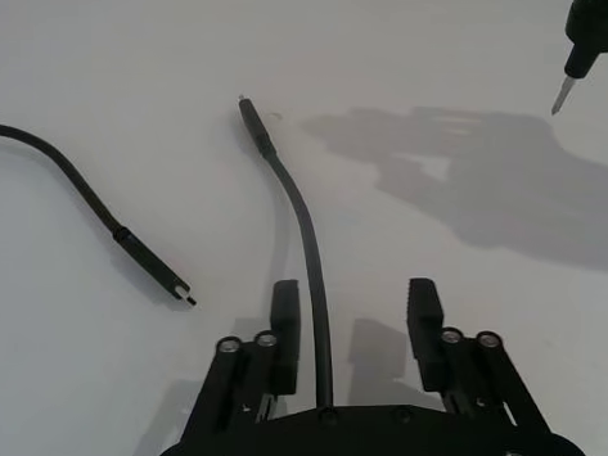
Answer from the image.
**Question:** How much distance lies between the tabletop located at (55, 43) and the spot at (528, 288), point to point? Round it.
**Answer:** Around 26cm.

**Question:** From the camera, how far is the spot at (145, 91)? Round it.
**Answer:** It's 25cm away.

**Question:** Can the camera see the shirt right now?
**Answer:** nope

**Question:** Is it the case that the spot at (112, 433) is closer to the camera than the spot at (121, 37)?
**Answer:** yep

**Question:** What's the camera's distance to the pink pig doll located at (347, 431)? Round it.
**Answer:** This photo doesn't show any pink pig doll.

